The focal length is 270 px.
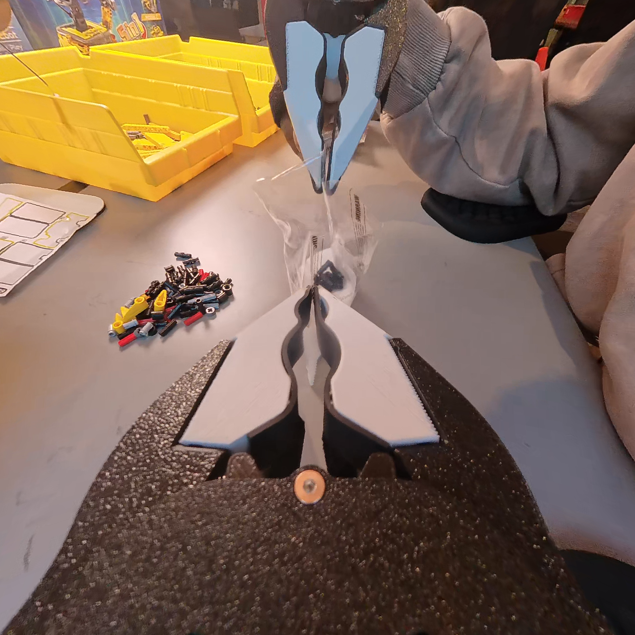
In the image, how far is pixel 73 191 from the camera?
0.349m

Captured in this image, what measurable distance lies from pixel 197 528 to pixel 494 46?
1353 millimetres

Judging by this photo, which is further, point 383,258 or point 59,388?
point 383,258

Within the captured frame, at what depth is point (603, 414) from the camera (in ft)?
0.640

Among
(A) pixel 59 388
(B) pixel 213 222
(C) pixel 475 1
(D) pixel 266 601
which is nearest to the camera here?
(D) pixel 266 601

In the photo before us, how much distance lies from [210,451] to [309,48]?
9.10 inches

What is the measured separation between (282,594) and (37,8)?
710 millimetres

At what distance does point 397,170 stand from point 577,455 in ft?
1.403

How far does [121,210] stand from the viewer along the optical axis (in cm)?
32.9

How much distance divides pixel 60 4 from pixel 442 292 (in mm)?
685

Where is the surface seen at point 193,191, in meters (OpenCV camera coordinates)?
(-0.170, -0.175, 0.367)

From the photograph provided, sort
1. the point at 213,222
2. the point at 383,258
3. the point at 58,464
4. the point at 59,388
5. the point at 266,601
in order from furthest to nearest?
the point at 213,222 > the point at 383,258 > the point at 59,388 > the point at 58,464 > the point at 266,601

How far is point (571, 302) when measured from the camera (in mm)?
257

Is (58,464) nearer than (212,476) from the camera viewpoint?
No

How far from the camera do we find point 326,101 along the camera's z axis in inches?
8.58

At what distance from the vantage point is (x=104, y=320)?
0.740ft

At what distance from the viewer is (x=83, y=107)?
261 mm

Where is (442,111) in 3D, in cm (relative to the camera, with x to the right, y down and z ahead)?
(12.8, -21.2, 27.4)

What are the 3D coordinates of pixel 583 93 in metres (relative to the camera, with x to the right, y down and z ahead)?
(0.241, -0.204, 0.242)

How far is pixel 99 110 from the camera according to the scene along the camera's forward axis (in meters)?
0.258

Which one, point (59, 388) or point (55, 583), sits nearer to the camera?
point (55, 583)

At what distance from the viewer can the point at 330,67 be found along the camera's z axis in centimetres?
19.5

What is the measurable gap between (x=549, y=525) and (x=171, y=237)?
0.391 m
